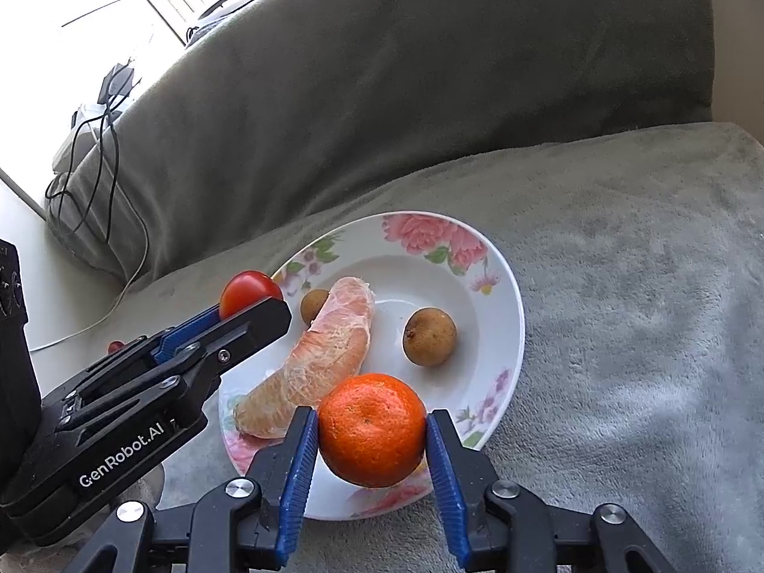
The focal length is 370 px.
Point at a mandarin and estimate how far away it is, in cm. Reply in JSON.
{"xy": [373, 418], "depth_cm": 11.8}
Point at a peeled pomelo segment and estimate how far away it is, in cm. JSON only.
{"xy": [330, 350], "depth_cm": 19.1}
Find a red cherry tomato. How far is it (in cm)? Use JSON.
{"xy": [246, 288], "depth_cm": 16.4}
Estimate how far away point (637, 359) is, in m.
0.137
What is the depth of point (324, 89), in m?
0.254
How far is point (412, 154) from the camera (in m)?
0.294
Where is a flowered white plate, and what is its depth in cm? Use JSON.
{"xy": [417, 258], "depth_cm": 21.5}
